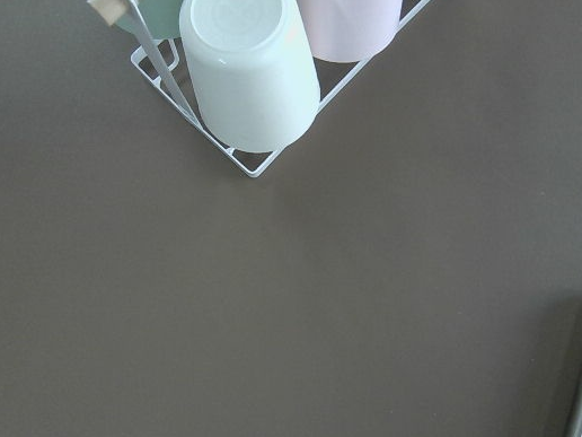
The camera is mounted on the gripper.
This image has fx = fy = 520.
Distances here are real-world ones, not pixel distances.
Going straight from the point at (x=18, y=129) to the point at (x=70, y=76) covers 5.8 cm.
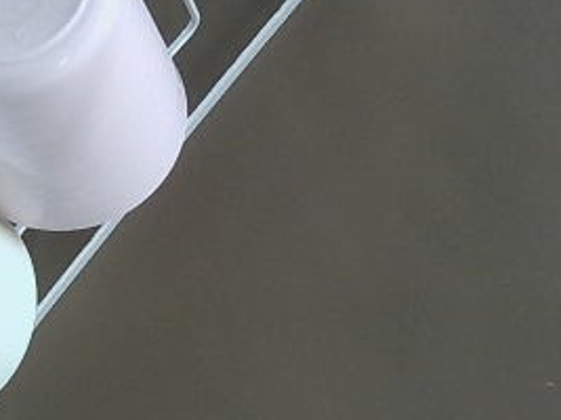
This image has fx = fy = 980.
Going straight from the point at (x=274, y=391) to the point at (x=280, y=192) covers 7.8 cm.
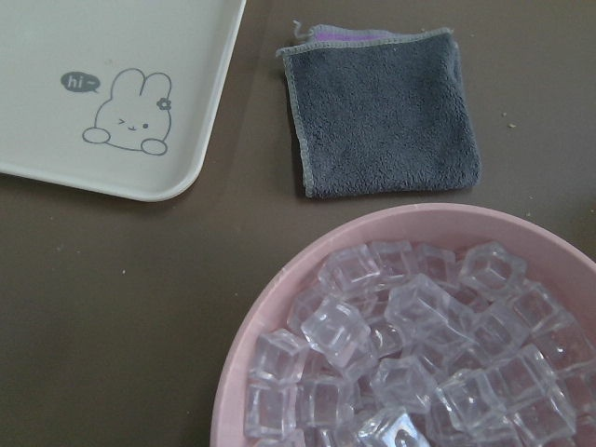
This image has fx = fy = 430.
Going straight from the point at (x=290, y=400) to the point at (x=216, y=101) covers 20.2 cm.
